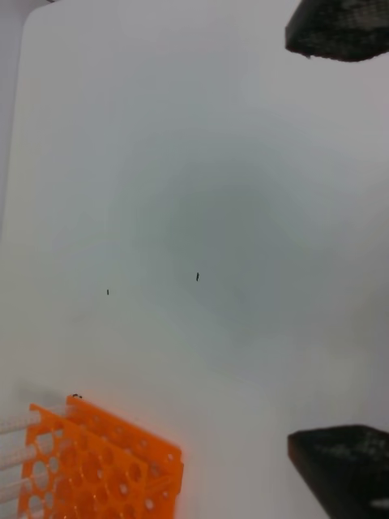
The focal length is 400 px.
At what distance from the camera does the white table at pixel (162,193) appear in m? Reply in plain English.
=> Its depth is about 0.434 metres.
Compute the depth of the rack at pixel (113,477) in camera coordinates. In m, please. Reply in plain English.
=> Approximately 0.386 metres.
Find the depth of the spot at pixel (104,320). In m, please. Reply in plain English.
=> Approximately 0.482 metres.
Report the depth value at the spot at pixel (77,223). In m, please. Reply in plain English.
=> Close to 0.519 metres.
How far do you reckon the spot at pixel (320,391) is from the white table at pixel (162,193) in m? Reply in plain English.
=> Just about 0.244 metres.
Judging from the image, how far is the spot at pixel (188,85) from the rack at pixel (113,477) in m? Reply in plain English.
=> Close to 0.392 metres.
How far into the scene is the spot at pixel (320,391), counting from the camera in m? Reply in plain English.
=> It's 0.326 metres away.
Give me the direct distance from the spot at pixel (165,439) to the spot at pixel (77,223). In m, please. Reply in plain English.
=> Approximately 0.276 metres.
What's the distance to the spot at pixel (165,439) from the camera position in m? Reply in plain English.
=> Maybe 0.418 metres.
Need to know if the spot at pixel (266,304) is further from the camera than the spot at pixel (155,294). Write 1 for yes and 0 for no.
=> 0
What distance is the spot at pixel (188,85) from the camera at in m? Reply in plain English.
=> Roughly 0.419 metres from the viewpoint.
